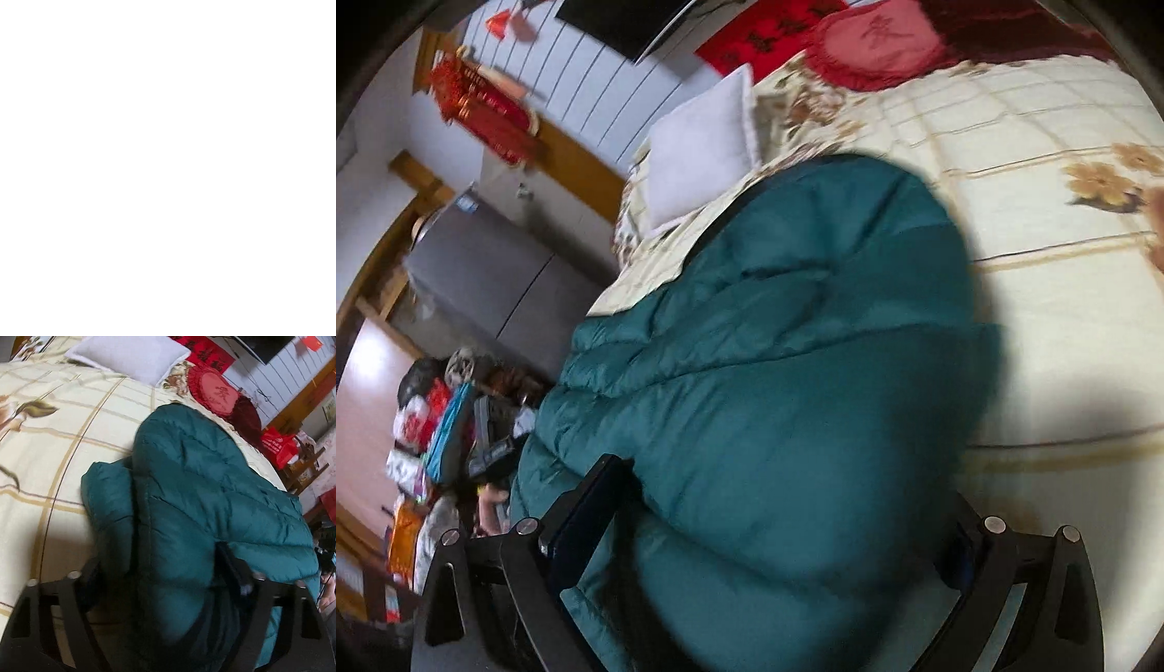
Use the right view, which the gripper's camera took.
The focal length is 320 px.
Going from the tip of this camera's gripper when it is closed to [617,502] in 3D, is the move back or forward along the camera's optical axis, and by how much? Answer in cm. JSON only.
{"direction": "back", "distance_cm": 3.0}

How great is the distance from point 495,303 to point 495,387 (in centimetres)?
40.5

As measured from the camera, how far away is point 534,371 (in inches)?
50.75

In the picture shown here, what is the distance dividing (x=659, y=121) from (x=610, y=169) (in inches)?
20.28

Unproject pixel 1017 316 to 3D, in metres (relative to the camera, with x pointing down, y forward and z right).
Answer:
(-0.022, 0.103, 0.117)

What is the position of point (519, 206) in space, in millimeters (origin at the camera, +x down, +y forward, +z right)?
(-1017, 1432, -1470)

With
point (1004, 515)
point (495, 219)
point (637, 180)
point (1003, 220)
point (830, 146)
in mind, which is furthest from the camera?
point (495, 219)

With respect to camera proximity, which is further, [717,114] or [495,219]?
[495,219]

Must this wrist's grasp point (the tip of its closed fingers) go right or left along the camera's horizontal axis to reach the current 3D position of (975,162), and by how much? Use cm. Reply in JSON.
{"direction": "right", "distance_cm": 17.1}

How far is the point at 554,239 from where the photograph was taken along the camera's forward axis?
164.3cm

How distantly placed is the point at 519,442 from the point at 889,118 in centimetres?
65.6

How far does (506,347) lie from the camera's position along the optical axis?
1157mm

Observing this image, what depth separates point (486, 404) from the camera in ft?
1.131

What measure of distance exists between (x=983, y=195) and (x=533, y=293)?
1711mm

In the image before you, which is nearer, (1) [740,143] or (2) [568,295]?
(1) [740,143]

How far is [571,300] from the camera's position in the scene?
147.1cm

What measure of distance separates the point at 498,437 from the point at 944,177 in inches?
23.61

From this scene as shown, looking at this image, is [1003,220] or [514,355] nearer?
[1003,220]

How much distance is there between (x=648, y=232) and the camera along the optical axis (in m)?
1.003

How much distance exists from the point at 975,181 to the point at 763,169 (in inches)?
19.48

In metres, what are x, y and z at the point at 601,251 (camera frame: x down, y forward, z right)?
(-0.690, 1.689, -0.896)

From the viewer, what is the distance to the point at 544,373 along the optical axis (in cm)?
130.6

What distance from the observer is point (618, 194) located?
4.110 feet

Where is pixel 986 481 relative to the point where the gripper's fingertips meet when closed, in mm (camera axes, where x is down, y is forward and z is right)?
(4, -44, 82)

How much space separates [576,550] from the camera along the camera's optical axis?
0.070 meters

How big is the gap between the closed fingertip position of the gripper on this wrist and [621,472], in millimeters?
54

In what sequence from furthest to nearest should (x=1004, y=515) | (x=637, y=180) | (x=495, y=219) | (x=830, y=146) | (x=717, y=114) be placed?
(x=495, y=219)
(x=637, y=180)
(x=717, y=114)
(x=830, y=146)
(x=1004, y=515)
